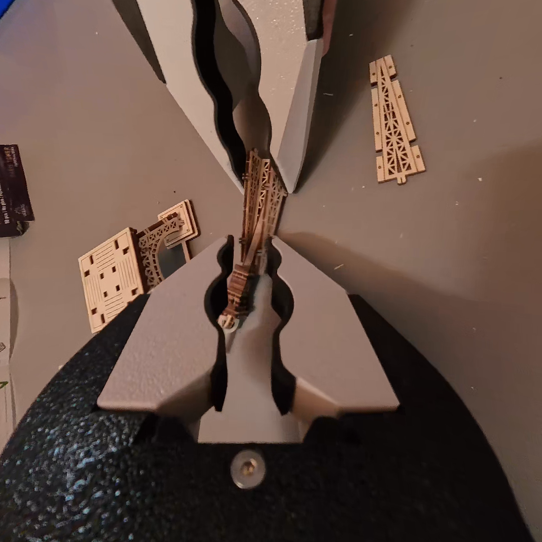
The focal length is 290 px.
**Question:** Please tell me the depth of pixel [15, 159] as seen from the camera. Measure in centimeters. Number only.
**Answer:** 25.9

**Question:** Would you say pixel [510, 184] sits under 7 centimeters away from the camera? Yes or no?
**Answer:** No

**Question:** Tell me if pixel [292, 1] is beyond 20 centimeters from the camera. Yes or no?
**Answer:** No

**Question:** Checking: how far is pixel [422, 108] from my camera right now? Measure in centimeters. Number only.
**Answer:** 13.6

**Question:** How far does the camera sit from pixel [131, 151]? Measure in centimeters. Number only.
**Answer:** 20.6

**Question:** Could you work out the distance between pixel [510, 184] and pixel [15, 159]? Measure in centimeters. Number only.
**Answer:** 37.3

